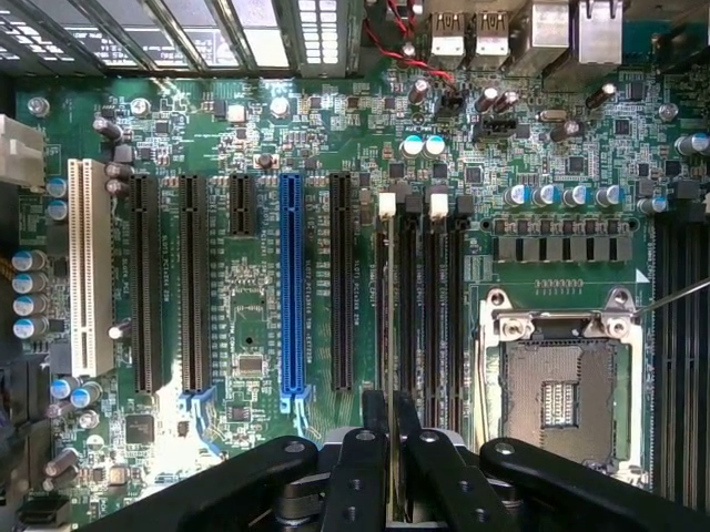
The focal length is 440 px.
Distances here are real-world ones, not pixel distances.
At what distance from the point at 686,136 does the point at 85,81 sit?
0.260 metres

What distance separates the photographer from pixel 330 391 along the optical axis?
7.45 inches

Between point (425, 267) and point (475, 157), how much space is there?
53 millimetres

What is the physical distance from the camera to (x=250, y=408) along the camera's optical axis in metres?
0.188

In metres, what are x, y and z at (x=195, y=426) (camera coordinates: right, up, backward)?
(-0.063, -0.061, -0.172)

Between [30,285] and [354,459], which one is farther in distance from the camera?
[30,285]

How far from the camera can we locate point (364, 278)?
0.619ft

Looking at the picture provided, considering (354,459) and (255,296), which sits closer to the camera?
(354,459)

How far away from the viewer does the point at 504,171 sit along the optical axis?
0.622 ft

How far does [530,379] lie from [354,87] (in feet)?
0.487

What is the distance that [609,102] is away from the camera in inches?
7.51

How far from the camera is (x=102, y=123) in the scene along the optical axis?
172 millimetres

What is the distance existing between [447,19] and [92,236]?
0.536ft

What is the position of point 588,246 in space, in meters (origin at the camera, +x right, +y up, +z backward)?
(0.101, 0.011, -0.186)

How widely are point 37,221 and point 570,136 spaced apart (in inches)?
8.96

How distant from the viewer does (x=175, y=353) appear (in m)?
0.186

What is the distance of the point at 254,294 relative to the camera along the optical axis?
0.187 m

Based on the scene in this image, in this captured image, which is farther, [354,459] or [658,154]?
[658,154]

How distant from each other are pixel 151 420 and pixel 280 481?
0.119 metres

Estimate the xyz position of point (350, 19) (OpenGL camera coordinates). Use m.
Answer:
(-0.001, 0.083, -0.142)

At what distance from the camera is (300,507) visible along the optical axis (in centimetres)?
9.4
